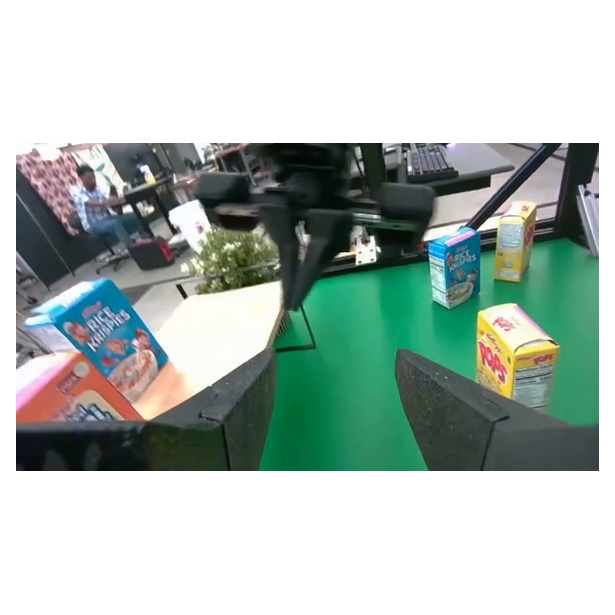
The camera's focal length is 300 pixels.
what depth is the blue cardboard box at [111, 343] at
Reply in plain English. The z-distance from the camera to the blue cardboard box at [111, 343] is 31 cm.
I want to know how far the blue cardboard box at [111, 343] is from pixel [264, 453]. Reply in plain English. The straight-line distance between the blue cardboard box at [111, 343] and pixel [264, 453] is 23 cm.
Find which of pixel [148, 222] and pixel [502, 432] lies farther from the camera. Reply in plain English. Measured from the camera, the farther of pixel [148, 222] and pixel [502, 432] is pixel [148, 222].
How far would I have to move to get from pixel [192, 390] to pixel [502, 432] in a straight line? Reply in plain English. The Euclidean distance from pixel [192, 390] to pixel [502, 432] measures 31 cm.
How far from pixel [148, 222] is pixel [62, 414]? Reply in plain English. A string stretched from pixel [62, 414] to pixel [148, 222] would measure 490 cm.
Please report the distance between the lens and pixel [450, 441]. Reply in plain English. Pixel [450, 441] sits 7 cm from the camera.
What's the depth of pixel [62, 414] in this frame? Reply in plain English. The camera's distance to pixel [62, 414] comes out to 18 cm.
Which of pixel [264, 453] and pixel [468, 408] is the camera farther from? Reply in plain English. As for pixel [264, 453] and pixel [468, 408], the farther away is pixel [264, 453].
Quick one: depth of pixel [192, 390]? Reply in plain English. In this image, the depth of pixel [192, 390] is roughly 32 cm.
